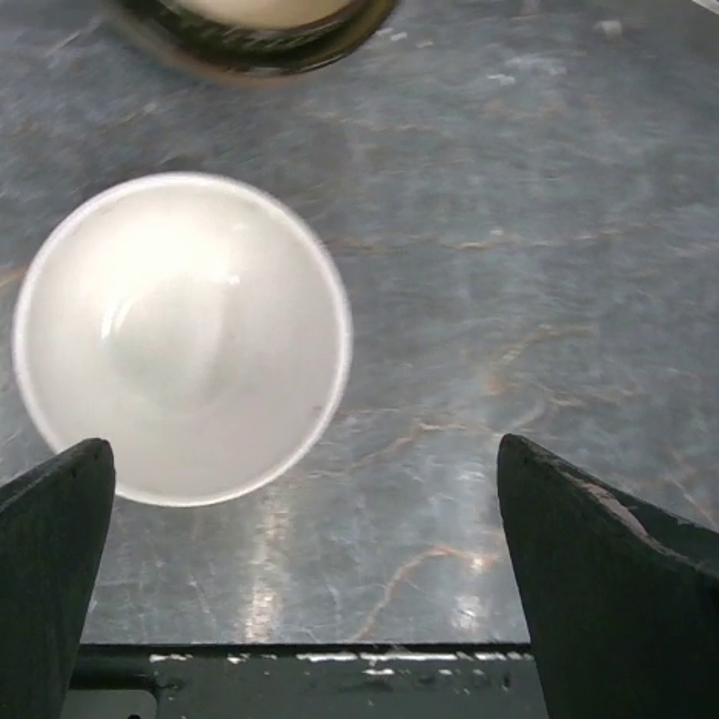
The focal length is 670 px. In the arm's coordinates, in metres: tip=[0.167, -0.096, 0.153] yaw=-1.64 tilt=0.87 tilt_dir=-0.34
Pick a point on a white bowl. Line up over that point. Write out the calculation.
White bowl: pixel (180, 334)
Going straight down, the gripper lands at: (203, 397)
Error right in the image: about -0.009 m
Error up in the image: about 0.026 m
Image right, in the arm's axes = (cos(yaw), sin(yaw)) = (cos(-1.64), sin(-1.64)) = (-0.069, -0.998)
Image up, in the arm's axes = (-sin(yaw), cos(yaw)) = (0.998, -0.069)
Move = error right * image right + error up * image up = -0.009 * (-0.069, -0.998) + 0.026 * (0.998, -0.069) = (0.027, 0.007) m
Target = tip + move = (0.167, -0.096) + (0.027, 0.007) = (0.194, -0.089) m
Distance to move = sqrt(0.027^2 + 0.007^2) = 0.028 m
Already lined up (within 0.02 m)? 0.028 >= 0.02, so no
